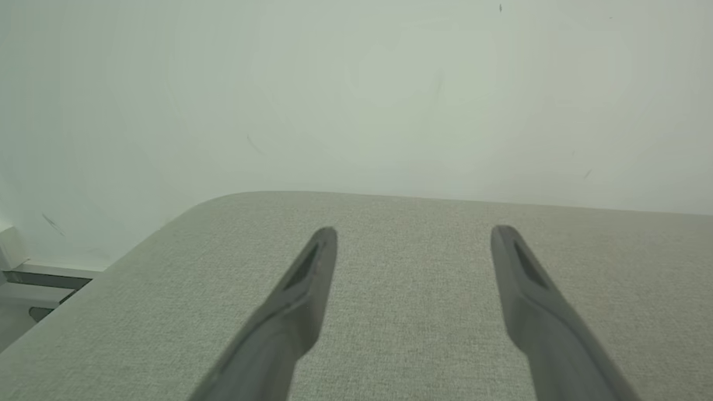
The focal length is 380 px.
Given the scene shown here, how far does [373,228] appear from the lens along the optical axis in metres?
0.410

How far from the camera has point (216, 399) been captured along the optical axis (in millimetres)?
62

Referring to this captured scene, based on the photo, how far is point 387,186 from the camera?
0.673 meters

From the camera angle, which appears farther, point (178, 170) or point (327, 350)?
point (178, 170)

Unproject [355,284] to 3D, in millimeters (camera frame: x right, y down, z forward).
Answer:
(-1, 72, 320)

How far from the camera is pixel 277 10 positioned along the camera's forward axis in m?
0.607

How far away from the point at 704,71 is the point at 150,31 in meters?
0.870

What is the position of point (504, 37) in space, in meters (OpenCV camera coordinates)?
(0.220, -0.244, 0.552)

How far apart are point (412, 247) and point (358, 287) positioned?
0.080m

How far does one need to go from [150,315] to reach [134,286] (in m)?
0.059

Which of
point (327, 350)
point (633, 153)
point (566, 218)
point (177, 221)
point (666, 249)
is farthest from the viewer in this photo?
point (633, 153)

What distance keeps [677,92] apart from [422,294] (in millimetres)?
555

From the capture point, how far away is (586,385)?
2.32 inches

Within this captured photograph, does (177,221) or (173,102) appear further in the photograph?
(173,102)

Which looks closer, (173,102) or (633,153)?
(633,153)

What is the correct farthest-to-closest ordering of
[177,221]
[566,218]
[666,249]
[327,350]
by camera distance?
[177,221]
[566,218]
[666,249]
[327,350]

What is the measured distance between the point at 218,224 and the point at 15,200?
0.670 meters

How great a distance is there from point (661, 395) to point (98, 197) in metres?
0.924

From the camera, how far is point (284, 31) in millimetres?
615

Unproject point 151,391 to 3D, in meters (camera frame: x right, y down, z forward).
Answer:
(-0.130, 0.122, 0.246)

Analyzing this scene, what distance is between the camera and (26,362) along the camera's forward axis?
283 mm

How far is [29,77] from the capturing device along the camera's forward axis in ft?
2.408

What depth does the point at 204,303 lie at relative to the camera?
0.320 meters
